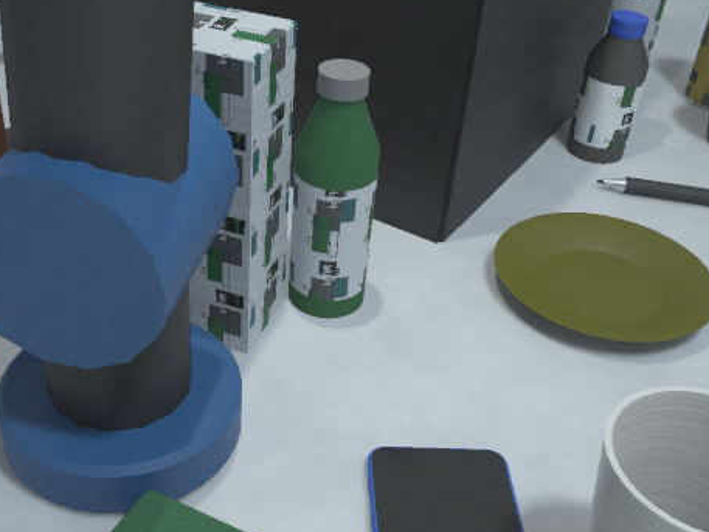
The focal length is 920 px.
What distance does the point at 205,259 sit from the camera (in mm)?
541

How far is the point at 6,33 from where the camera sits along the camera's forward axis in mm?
358

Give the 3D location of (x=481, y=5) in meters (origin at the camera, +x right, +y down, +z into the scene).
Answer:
(0.080, -0.164, 0.592)

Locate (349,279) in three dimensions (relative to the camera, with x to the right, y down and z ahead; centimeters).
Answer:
(-0.3, 0.9, 59.6)

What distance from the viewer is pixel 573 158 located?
82.3 centimetres

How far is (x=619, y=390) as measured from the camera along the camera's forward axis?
1.888ft

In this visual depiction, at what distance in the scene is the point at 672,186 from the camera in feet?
2.515

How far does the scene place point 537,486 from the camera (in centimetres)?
50.4

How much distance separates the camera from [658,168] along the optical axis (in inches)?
32.31

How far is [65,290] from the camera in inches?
15.37

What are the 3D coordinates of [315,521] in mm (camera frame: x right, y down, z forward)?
(-20, 133, 470)

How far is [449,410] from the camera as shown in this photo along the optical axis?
547 millimetres
